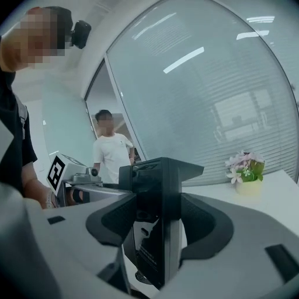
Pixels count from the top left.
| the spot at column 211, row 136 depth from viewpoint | 41.5cm |
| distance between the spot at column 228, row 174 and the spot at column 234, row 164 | 5.7cm |
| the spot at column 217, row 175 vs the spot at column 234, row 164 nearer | the spot at column 234, row 164 |
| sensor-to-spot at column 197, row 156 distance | 49.7cm |
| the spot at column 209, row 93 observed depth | 35.1cm |
